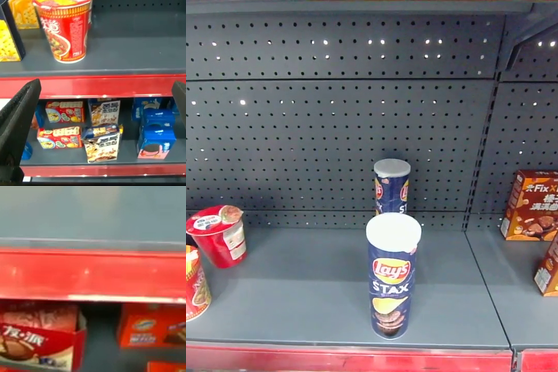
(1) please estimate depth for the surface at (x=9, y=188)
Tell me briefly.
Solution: 34.2 cm, roughly.
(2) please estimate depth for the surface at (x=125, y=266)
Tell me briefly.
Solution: 29.9 cm, roughly.
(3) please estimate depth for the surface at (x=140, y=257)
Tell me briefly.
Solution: 29.8 cm, roughly.
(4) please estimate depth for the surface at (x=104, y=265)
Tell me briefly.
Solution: 29.7 cm, roughly.
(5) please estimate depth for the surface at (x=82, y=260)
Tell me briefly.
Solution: 29.4 cm, roughly.
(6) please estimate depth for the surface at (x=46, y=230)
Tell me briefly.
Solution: 30.2 cm, roughly.
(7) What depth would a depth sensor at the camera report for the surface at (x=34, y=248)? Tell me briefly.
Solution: It's about 29.5 cm away.
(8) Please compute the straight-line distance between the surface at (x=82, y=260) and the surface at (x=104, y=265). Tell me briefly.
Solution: About 1.7 cm, straight-line.
